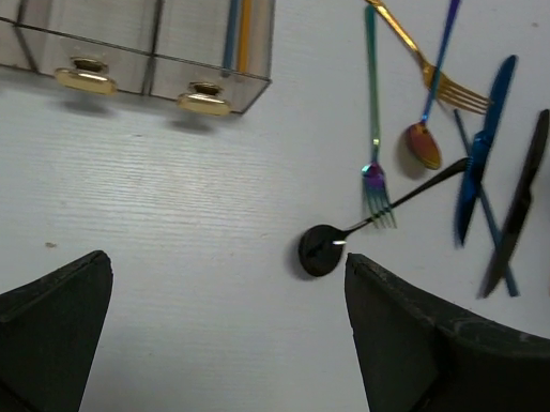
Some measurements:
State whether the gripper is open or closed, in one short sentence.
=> The gripper is open.
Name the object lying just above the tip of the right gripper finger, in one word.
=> Spoon
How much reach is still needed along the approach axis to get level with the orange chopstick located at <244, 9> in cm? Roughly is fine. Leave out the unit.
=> 27
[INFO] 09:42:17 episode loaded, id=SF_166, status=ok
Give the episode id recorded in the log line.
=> SF_166
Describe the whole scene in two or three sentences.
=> Several pieces of cutlery in gold, black, blue and rainbow-like finishes are scattered on the right side of a pale surface. At the top left is a clear container with gold knobs and thin blue and orange sticks inside. Two dark gripper fingers reach in from the bottom corners.
